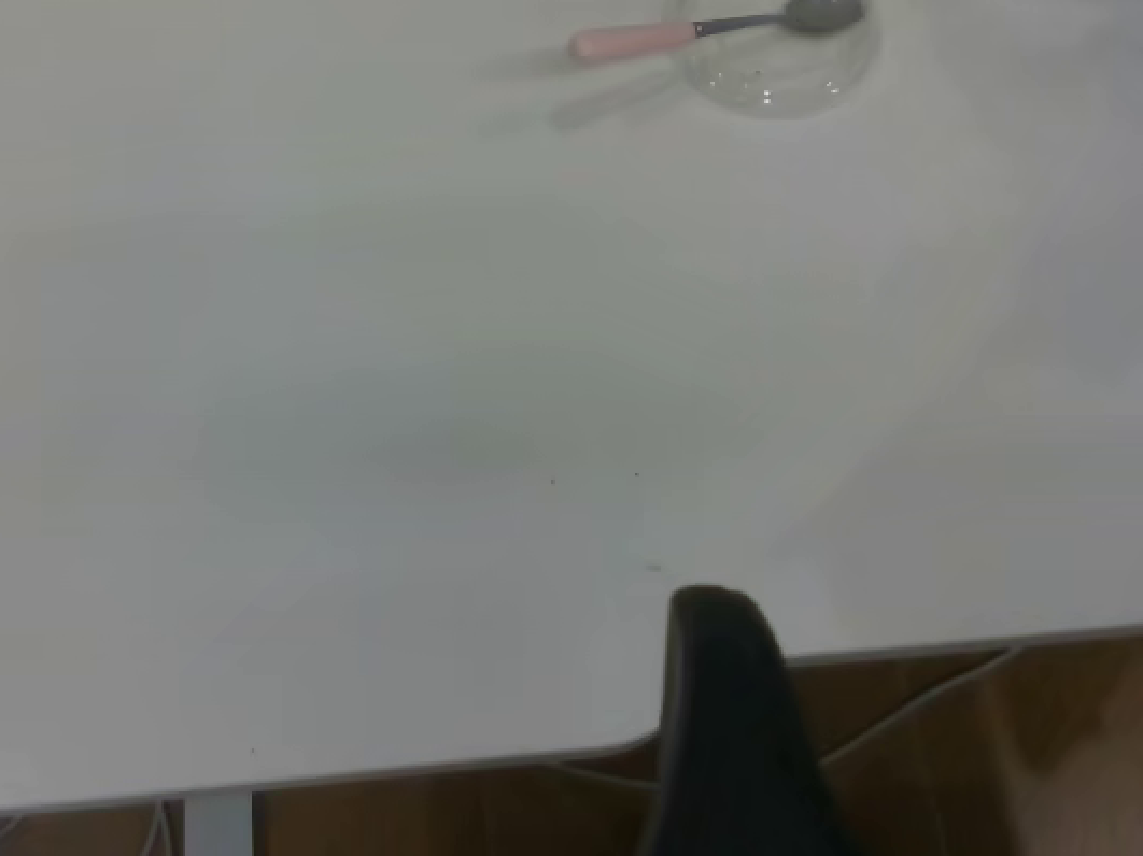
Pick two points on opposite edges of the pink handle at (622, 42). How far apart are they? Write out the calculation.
Real size ≈ 5.6 cm
Endpoints: (571, 48), (697, 34)
Apparent size = √((697 − 571)² + (48 − 34)²) = 127 px
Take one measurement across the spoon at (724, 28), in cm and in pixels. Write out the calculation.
Real size ≈ 12.8 cm
Endpoints: (580, 59), (862, 0)
Apparent size = √((862 − 580)² + (59 − 0)²) = 288 px
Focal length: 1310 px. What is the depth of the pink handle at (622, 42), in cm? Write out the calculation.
Distance from the camera = focal length × real size ÷ apparent size = 1310 × 5.6 ÷ 127 = 57.8 cm
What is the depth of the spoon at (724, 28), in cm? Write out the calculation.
Distance from the camera = focal length × real size ÷ apparent size = 1310 × 12.8 ÷ 288 = 58.2 cm
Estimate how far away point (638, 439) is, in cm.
49.3
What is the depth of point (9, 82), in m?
0.568
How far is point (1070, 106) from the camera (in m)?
0.558
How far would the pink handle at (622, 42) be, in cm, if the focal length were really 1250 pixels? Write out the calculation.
Distance from the camera = focal length × real size ÷ apparent size = 1250 × 5.6 ÷ 127 = 55.1 cm
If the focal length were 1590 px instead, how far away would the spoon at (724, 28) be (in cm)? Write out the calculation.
Distance from the camera = focal length × real size ÷ apparent size = 1590 × 12.8 ÷ 288 = 70.7 cm
